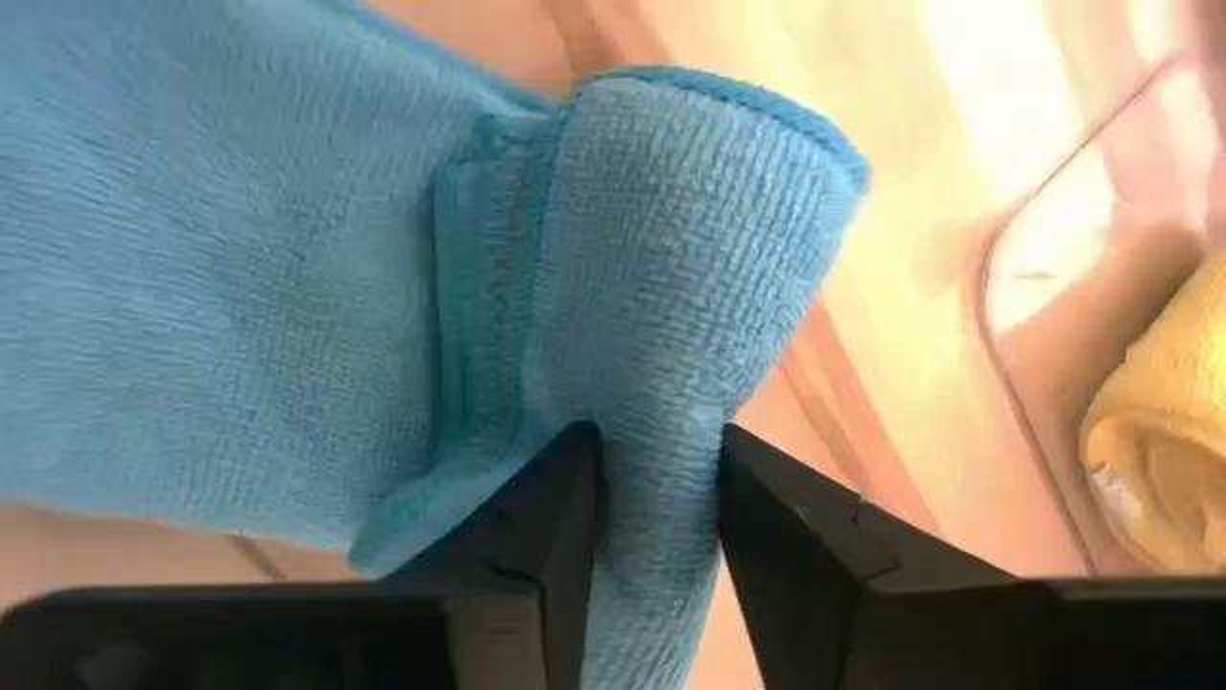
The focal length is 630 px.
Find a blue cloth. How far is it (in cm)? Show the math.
Location: (368, 261)
Edges: (289, 539), (445, 53)
Apparent size = sqrt((445 - 289)^2 + (539 - 53)^2) = 510 px
Actual size: about 10.0 cm
Distance from the camera = focal length * actual size / apparent size = 630 * 10.0 / 510 = 12.4 cm
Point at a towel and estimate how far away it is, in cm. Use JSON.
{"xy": [1156, 420], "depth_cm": 19.2}
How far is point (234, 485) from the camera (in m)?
0.115
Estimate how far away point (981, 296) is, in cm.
19.8
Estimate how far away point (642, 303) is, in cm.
9.2
